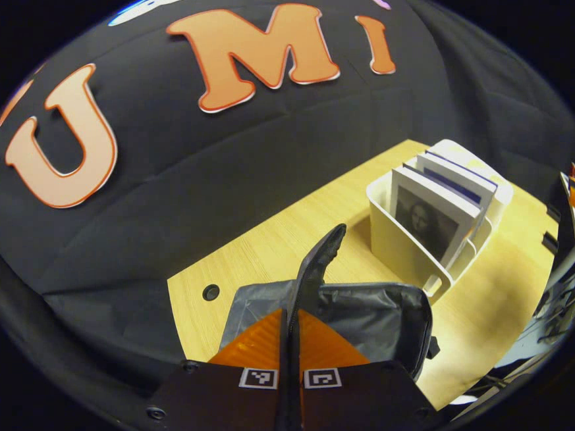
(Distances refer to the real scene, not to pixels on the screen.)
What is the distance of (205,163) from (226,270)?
336 mm

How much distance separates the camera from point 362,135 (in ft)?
2.158

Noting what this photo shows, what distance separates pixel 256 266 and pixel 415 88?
103.2 centimetres

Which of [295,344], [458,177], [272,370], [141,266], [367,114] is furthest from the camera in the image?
[367,114]

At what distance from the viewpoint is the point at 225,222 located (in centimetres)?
57.2

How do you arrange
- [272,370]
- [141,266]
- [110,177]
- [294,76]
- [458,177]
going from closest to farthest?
[272,370] → [458,177] → [110,177] → [294,76] → [141,266]

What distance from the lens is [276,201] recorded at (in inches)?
24.79

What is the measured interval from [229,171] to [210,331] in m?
0.451

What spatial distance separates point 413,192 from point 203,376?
1.181ft

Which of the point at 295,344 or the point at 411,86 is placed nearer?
the point at 295,344

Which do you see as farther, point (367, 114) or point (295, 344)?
point (367, 114)

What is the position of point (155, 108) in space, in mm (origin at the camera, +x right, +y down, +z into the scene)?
(-246, -234, 292)

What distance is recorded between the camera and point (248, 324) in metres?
0.369

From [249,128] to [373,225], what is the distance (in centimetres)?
36.2

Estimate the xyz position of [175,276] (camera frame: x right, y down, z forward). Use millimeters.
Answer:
(-366, 220, 591)

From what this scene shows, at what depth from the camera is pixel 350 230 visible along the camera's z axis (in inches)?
21.76

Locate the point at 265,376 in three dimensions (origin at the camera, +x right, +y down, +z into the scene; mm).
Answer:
(-8, 71, 58)

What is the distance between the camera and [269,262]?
1.800ft

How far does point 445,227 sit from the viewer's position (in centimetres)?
25.5

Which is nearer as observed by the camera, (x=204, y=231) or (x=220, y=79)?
(x=220, y=79)

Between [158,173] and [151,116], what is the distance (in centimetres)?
14.1

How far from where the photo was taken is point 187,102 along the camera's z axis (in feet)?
1.052

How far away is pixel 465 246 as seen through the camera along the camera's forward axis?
0.274 metres
